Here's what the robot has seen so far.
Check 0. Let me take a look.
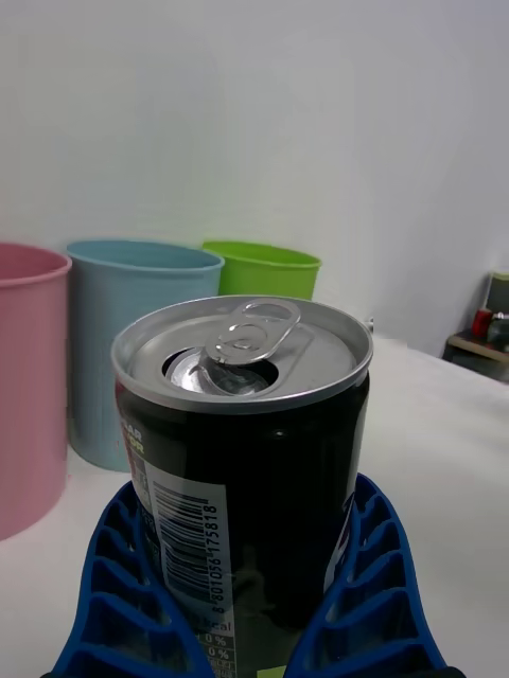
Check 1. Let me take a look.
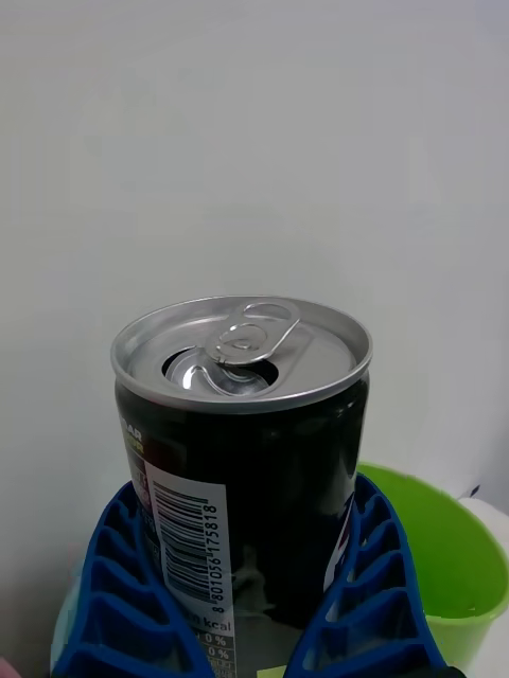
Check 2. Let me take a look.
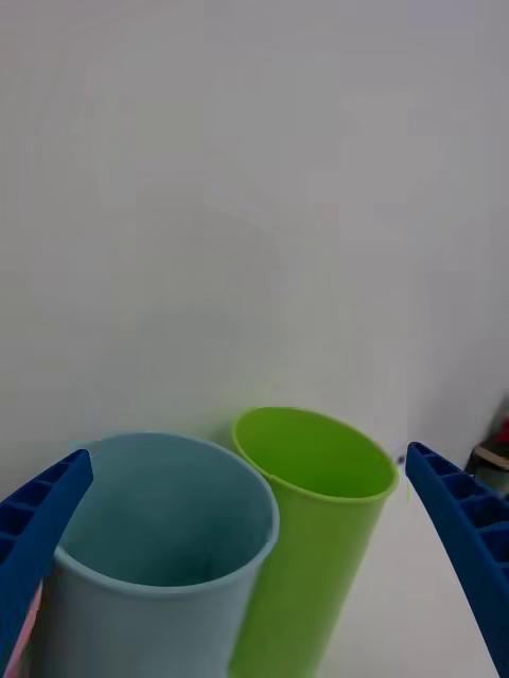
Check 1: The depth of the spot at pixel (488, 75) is 36.5cm.
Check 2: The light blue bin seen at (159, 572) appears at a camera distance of 39.2cm.
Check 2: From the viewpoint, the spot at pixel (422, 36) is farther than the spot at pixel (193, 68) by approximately 16.1cm.
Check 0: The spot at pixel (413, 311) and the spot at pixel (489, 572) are 94.3cm apart.
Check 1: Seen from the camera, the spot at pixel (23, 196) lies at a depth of 18.4cm.
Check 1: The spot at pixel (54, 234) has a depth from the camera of 19.7cm.
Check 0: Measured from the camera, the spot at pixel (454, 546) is 40.6cm away.
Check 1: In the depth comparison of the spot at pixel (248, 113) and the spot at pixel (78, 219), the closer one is the spot at pixel (78, 219).
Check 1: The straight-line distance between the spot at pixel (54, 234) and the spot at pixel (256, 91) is 13.9cm.
